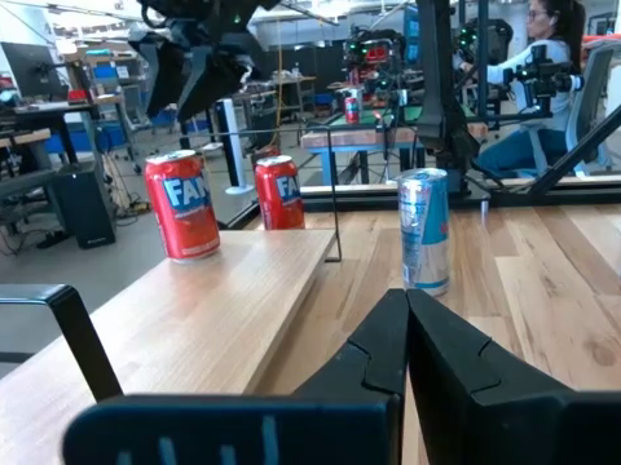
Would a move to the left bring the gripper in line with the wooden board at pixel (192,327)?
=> Yes.
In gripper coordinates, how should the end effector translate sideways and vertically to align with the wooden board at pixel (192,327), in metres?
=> left 0.17 / down 0.14
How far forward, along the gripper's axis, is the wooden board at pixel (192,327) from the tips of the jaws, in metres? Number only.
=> 0.22
